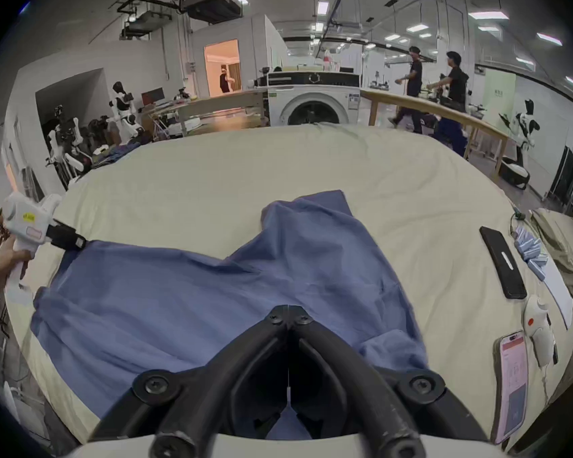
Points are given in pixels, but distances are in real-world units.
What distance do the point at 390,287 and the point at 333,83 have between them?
3.962 feet

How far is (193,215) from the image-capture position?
1.060 feet

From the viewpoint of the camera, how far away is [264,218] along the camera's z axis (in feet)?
0.958

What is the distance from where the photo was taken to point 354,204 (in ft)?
1.053

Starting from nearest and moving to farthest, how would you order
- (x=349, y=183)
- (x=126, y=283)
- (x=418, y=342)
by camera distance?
(x=418, y=342)
(x=126, y=283)
(x=349, y=183)

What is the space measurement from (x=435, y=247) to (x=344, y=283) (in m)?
0.173

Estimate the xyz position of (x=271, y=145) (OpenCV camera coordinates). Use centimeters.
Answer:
(-4.8, -26.6, 57.1)

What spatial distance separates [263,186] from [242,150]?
0.830 ft

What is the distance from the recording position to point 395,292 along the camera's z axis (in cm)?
19.2

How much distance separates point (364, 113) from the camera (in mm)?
1082

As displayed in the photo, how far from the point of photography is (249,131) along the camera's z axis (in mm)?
749

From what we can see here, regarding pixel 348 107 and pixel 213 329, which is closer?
pixel 213 329

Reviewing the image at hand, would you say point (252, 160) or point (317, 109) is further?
point (317, 109)

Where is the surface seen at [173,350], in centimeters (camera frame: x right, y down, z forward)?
(-11.9, 13.0, 15.4)

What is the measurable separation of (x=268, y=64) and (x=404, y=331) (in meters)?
6.525

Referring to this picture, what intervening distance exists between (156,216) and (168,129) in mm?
3954

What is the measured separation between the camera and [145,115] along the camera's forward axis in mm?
3072

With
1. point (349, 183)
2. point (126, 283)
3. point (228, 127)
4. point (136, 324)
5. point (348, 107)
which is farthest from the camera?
point (228, 127)

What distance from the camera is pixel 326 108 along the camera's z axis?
3.467 ft

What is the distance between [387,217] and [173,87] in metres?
6.508

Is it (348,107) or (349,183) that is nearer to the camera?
(349,183)

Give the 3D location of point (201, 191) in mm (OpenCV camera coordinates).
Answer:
(-184, -81, 384)

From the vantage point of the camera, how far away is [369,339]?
156mm
